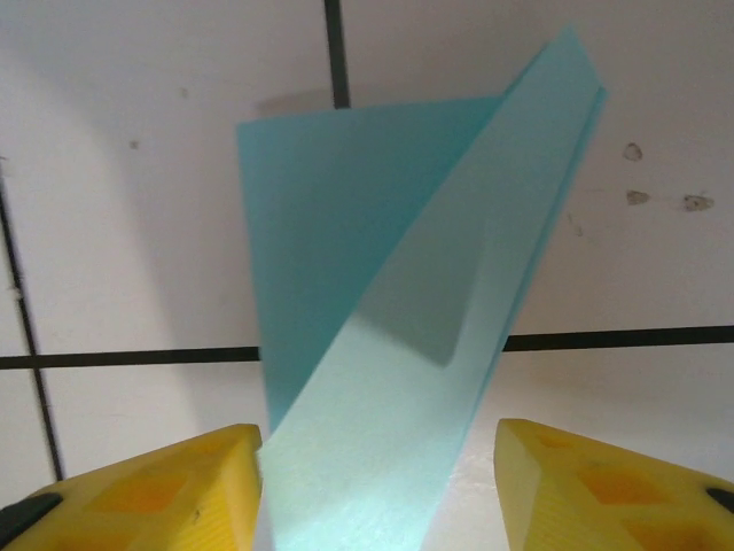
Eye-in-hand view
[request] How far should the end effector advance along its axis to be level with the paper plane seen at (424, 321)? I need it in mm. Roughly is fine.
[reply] About 23 millimeters
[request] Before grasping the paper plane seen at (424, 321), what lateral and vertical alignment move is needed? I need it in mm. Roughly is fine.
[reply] 12 millimeters right, 16 millimeters up
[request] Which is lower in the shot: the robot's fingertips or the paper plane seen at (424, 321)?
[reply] The robot's fingertips
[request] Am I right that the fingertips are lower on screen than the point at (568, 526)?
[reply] No
